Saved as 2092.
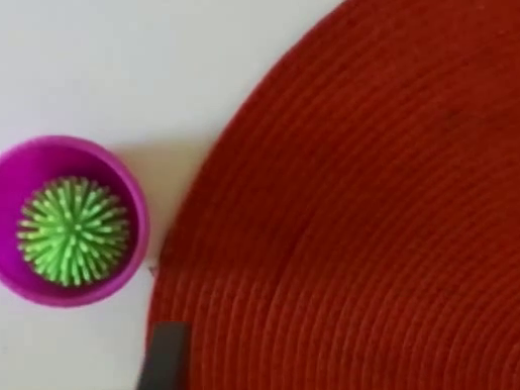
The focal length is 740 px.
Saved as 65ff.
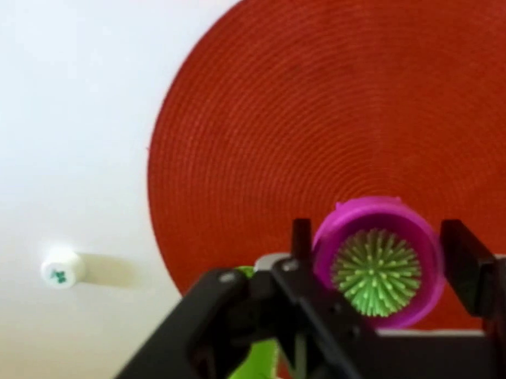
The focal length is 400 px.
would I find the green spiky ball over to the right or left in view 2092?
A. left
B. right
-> A.
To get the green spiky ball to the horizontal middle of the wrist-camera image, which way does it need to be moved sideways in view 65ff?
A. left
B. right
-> A.
